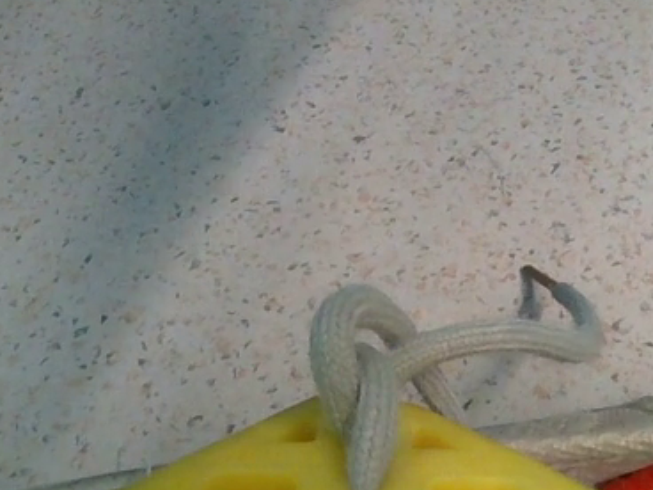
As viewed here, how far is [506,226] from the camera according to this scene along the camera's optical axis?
21.2cm

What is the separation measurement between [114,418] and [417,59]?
167 mm

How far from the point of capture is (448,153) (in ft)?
0.77

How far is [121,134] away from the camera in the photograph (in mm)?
272

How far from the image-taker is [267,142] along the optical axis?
25.4 centimetres

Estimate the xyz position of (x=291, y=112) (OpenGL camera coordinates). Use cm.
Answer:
(-1.3, 5.1, -26.1)

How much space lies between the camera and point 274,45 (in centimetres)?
28.8

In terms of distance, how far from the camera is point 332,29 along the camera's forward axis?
0.942 feet

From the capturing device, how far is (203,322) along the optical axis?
0.700 ft

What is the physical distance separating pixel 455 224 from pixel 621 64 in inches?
3.68

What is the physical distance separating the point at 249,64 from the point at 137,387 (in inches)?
5.59

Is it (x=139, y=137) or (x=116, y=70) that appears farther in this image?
(x=116, y=70)

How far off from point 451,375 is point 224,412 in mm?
63

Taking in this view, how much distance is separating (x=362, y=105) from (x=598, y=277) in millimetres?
108

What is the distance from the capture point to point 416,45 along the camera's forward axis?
27.1 centimetres

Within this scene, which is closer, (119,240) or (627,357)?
(627,357)

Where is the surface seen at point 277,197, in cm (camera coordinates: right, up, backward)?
(-1.6, 1.6, -23.7)

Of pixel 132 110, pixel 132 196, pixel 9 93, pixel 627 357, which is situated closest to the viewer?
pixel 627 357

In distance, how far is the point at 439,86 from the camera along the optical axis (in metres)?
0.25

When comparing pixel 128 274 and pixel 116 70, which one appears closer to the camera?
pixel 128 274

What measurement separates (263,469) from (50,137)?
239 millimetres

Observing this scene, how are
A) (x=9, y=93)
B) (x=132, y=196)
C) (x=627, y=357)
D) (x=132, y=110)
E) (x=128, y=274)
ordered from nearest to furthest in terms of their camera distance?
(x=627, y=357) < (x=128, y=274) < (x=132, y=196) < (x=132, y=110) < (x=9, y=93)

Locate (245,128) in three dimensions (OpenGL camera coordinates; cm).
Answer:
(-3.0, 4.4, -26.1)
